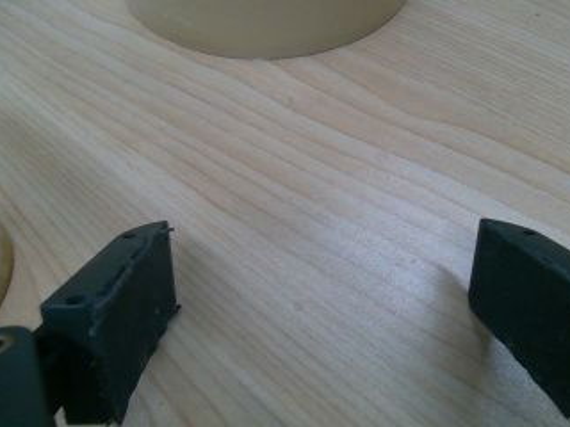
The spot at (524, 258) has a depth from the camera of 7 centimetres.
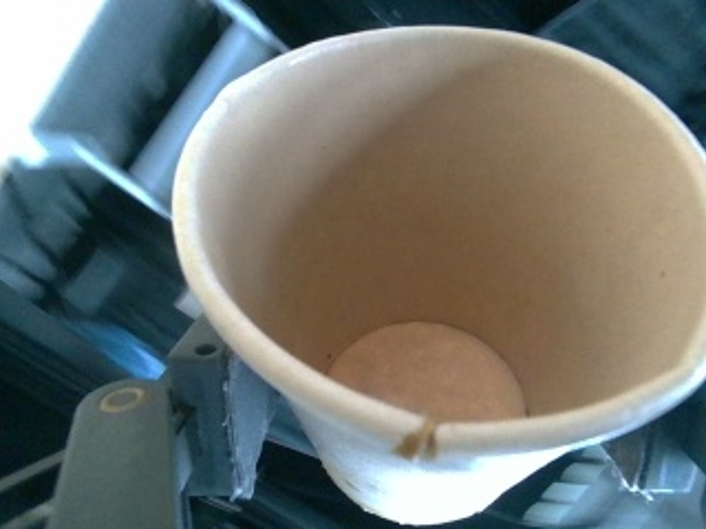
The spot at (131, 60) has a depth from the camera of 176 centimetres.
